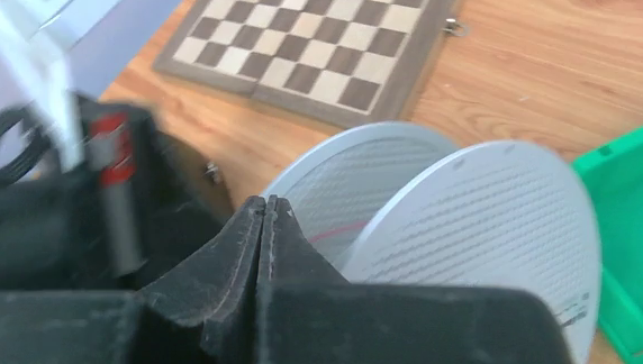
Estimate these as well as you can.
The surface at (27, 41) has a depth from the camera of 4.6 in.
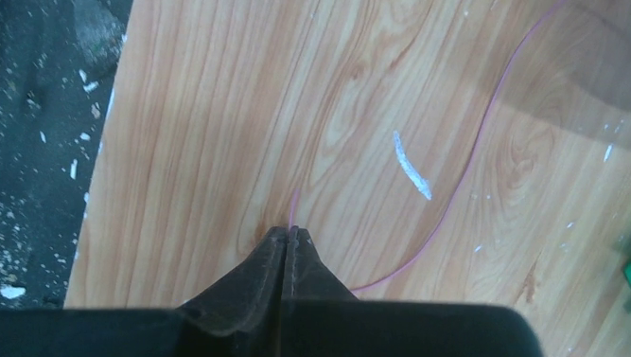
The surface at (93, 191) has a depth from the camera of 4.9 in.
